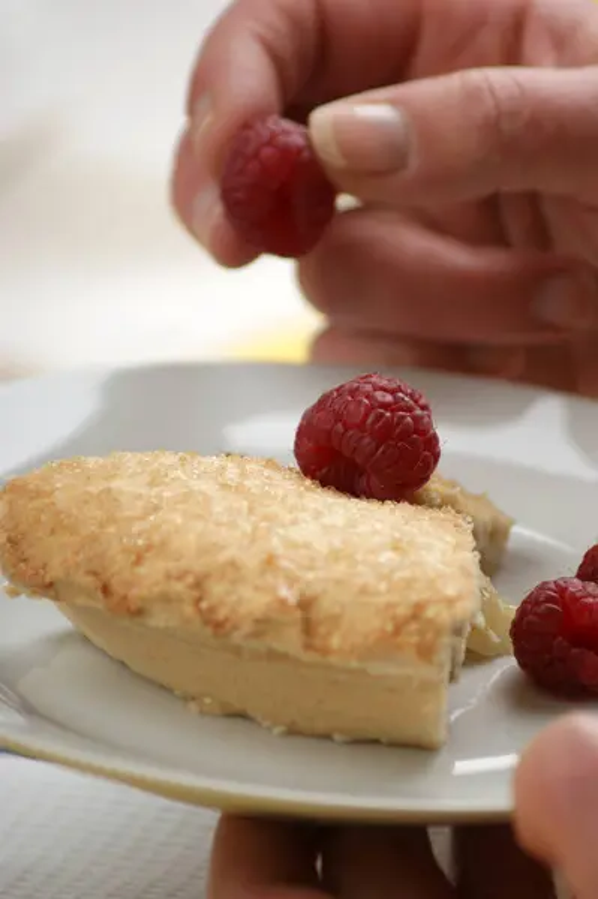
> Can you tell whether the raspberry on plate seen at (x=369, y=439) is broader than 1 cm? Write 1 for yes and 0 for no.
1
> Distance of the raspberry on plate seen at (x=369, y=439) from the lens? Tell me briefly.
Maybe 26.3 cm.
